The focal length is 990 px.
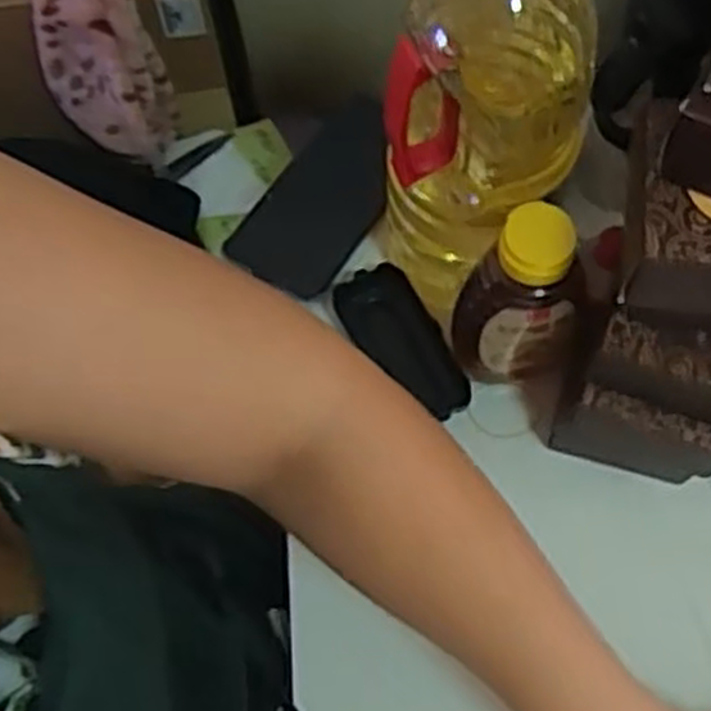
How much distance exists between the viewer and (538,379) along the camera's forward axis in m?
0.63

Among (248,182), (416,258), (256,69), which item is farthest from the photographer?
(256,69)

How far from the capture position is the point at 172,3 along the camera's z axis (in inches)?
28.13

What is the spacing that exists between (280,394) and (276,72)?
55.4 centimetres

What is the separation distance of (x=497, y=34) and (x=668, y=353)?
7.25 inches

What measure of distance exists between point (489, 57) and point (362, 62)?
0.37 m

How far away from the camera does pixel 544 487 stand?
61.2 centimetres

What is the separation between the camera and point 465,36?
495mm

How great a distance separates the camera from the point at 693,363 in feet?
1.61

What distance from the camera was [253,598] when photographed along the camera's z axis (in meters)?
0.60

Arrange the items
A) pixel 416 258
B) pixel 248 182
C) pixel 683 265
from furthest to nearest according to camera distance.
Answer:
pixel 248 182 → pixel 416 258 → pixel 683 265

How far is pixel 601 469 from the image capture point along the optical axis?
0.61 m

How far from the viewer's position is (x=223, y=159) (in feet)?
2.54

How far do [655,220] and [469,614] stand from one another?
18.9 centimetres

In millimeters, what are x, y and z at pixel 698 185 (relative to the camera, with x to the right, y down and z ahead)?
(150, -75, 421)

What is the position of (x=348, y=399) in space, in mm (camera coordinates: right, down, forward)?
(-3, 18, 394)

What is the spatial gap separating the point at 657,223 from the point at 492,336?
0.17 metres

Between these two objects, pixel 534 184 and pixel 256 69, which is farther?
pixel 256 69

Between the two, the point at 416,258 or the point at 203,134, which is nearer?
the point at 416,258

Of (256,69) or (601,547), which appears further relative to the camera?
(256,69)

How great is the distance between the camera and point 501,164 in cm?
52.7

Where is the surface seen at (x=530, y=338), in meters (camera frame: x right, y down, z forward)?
(0.104, -0.010, 0.580)

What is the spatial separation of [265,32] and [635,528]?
51.8cm
